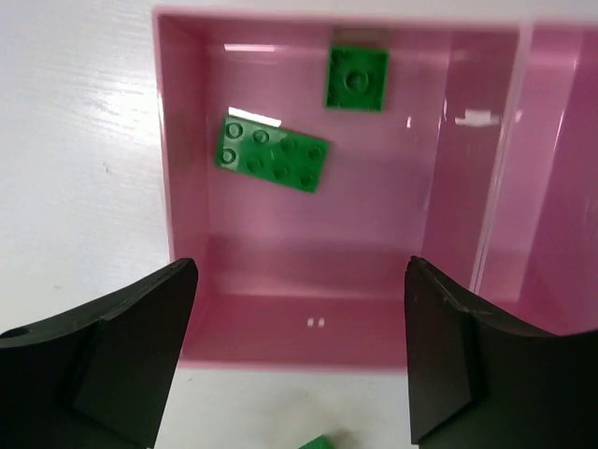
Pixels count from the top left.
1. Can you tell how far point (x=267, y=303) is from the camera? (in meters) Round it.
0.25
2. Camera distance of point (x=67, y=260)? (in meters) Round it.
0.25
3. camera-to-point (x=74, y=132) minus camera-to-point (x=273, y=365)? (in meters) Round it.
0.04
